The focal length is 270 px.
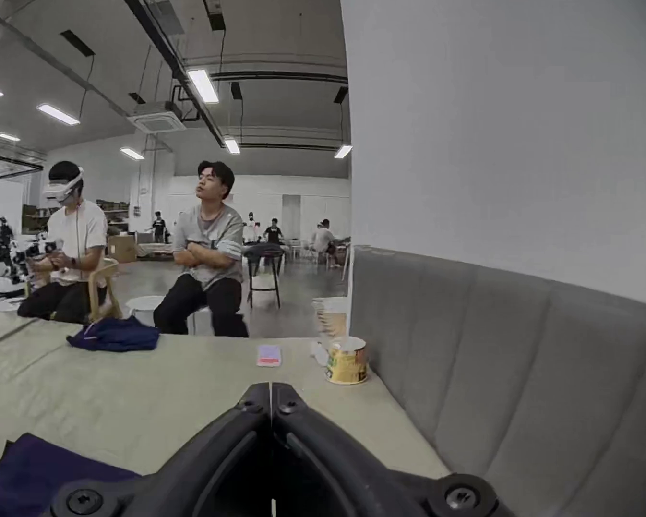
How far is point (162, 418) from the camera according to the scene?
0.457m

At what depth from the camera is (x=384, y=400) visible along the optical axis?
0.650 metres

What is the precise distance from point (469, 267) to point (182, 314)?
1.250 meters

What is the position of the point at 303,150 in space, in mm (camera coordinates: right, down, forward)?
(-558, -3578, 8661)

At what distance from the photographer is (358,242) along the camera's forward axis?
4.539 ft

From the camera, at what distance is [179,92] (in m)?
4.580

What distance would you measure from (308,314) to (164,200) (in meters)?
7.262

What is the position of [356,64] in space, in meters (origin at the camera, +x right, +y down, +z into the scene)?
(0.229, -1.061, 1.271)

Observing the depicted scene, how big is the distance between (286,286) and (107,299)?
3.577 metres

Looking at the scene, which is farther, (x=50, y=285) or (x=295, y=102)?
(x=295, y=102)

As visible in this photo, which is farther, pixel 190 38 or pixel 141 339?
pixel 190 38

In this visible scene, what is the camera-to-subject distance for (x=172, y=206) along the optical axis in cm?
780.1

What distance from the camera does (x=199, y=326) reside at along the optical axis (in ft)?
4.424

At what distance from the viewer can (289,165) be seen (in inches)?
338.18

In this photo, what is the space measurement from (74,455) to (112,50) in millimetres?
7534

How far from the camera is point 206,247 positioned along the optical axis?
1.401 meters

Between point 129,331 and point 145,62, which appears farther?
point 145,62

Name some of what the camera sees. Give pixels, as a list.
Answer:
- shirt (13,494)
